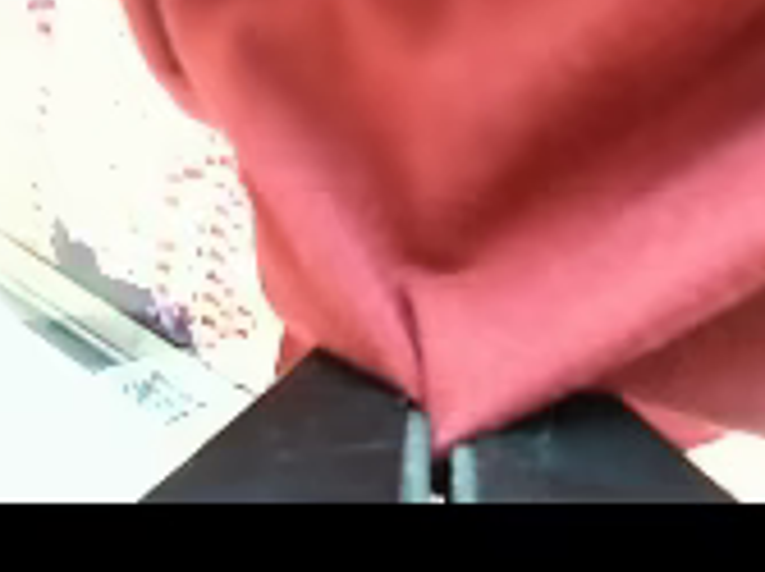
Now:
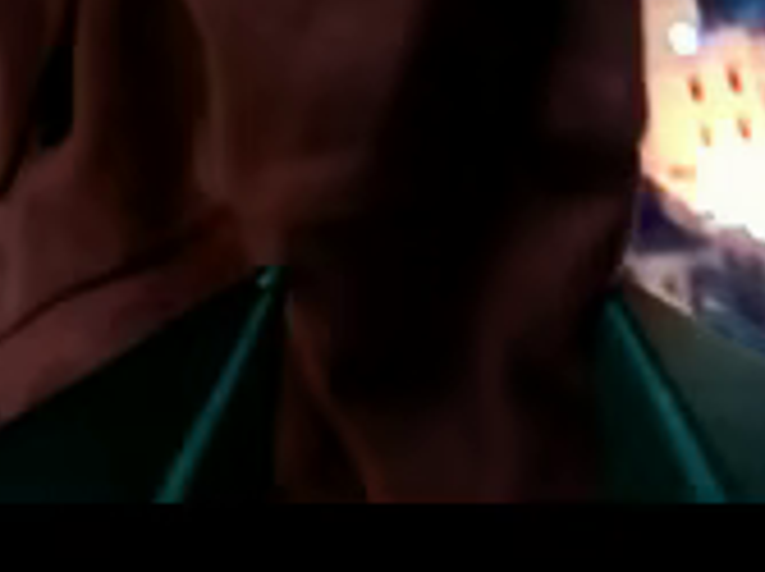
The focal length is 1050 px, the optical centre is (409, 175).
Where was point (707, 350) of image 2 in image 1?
on the gripper
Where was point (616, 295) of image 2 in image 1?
on the gripper
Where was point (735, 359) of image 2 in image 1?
on the gripper
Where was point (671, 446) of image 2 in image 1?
on the gripper
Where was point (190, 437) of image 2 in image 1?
on the gripper
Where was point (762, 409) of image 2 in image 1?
on the gripper
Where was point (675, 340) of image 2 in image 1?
on the gripper
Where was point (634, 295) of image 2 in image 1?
on the gripper
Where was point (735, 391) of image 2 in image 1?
on the gripper
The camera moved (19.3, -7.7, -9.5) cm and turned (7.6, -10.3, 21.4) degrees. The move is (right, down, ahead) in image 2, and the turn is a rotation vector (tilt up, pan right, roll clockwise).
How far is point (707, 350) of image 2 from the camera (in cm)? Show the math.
In image 1: it moves with the camera, so can't triangulate
Estimated depth ≈ 12.6 cm
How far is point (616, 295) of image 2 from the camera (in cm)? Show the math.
In image 1: it moves with the camera, so can't triangulate
Estimated depth ≈ 14.5 cm
